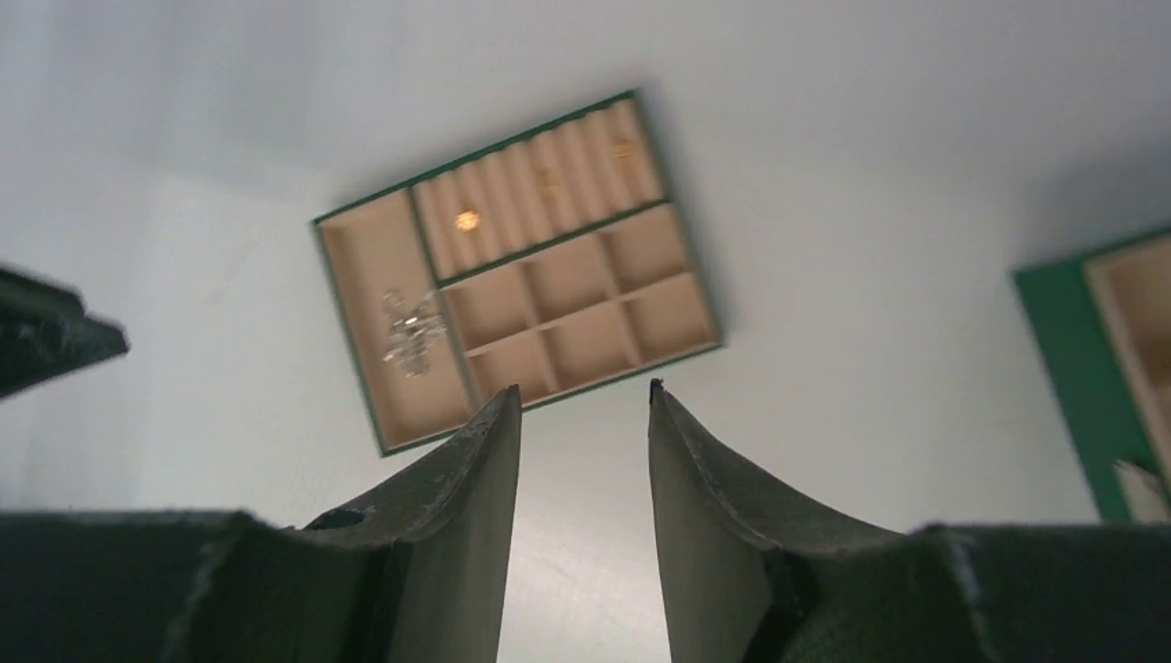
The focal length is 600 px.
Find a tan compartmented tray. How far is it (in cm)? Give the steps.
Location: (535, 228)
Endpoints: (349, 327), (678, 217)
Span in the image = sqrt((678 - 349)^2 + (327 - 217)^2) = 347 px
Actual span ≈ 21.2 cm
Depth = focal length * actual span / span in the image = 600 * 21.2 / 347 = 36.7 cm
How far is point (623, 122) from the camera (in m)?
0.338
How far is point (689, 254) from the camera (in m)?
0.335
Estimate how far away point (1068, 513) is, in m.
0.312
